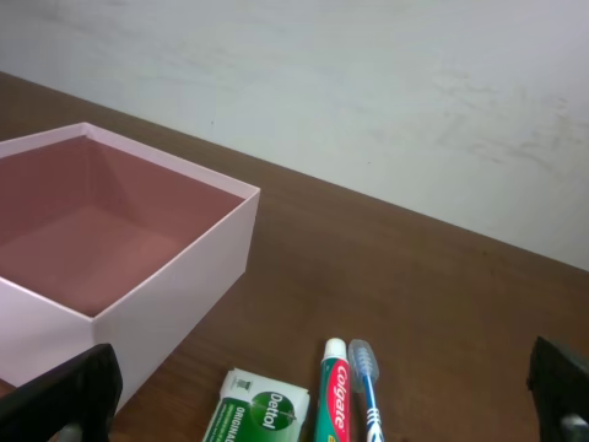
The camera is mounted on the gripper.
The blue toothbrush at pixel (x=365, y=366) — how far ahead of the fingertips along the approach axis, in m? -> 0.155
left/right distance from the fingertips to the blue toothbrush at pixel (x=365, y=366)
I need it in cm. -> 4.0 to the right
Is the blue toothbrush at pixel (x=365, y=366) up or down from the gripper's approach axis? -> down
